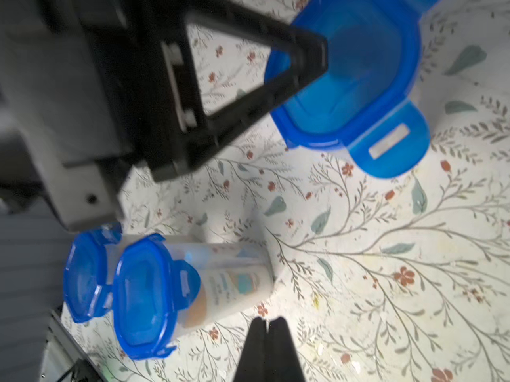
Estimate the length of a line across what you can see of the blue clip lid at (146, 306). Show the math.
Actual size ≈ 8.2 cm
Opposite edges: (126, 353), (169, 253)
Size in pixels = √((169 - 126)² + (353 - 253)²) = 109 px
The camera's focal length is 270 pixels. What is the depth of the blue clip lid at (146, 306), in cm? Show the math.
Depth = focal length × actual size / size in pixels = 270 × 8.2 / 109 = 20.3 cm
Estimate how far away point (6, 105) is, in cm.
7.1
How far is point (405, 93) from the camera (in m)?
0.124
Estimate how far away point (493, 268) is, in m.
0.207
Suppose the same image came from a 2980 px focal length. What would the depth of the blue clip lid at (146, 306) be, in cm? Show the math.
Depth = focal length × actual size / size in pixels = 2980 × 8.2 / 109 = 224.2 cm
